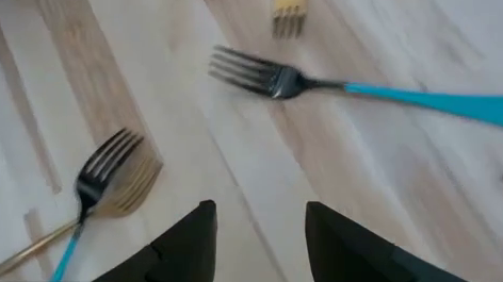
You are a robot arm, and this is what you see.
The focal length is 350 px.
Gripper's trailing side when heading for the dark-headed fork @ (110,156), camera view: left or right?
Right
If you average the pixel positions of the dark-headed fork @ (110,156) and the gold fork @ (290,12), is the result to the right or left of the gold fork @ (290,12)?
Left
